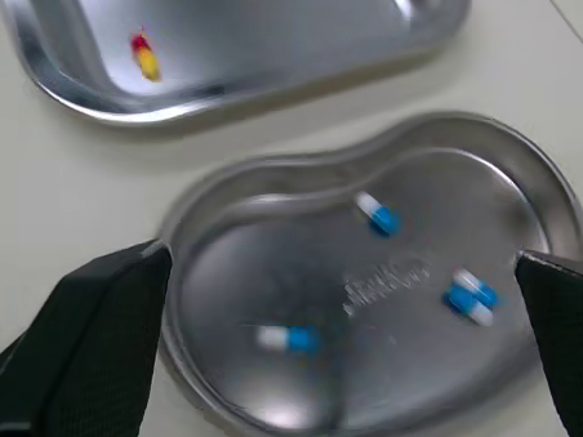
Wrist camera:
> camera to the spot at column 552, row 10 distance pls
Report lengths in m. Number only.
0.291
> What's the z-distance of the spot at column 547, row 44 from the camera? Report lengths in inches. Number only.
11.0
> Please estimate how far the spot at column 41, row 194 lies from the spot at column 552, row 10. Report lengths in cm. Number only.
29.4
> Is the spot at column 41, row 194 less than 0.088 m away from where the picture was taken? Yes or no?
No
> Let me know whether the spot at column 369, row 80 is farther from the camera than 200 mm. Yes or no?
Yes
